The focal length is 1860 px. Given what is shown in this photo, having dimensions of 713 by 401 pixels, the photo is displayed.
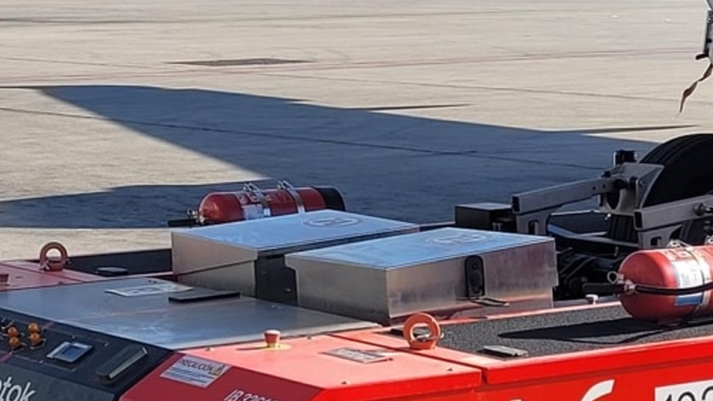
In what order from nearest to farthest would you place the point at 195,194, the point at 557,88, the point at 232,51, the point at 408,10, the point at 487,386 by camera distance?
the point at 487,386
the point at 195,194
the point at 557,88
the point at 232,51
the point at 408,10

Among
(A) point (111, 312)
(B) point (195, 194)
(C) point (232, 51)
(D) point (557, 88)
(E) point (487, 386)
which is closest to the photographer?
(E) point (487, 386)

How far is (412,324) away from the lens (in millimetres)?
5259

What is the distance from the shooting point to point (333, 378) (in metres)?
4.76

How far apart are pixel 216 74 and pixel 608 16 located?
686 inches

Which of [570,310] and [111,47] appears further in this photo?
[111,47]

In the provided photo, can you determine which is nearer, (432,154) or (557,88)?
(432,154)

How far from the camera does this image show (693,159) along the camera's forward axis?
8414 mm

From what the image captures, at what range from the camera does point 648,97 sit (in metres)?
20.1

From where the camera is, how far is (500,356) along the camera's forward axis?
16.7 feet

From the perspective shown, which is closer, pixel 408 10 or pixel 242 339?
pixel 242 339

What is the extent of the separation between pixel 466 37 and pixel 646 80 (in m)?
9.54

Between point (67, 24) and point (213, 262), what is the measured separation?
30.7 meters

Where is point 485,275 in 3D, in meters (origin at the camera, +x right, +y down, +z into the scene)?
(0.40, 0.23, 5.91)

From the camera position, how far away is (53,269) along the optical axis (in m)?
6.71

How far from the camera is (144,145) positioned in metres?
15.7

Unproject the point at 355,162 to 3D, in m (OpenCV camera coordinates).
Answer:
(-0.01, -0.29, 14.40)

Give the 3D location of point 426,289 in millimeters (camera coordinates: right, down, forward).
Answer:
(215, 272, 5749)

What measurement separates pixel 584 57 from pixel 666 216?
19.3 meters

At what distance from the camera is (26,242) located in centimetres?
1064

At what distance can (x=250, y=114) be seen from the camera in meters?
18.3

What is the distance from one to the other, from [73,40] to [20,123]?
13.7 m

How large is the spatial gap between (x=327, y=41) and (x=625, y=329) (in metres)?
25.3
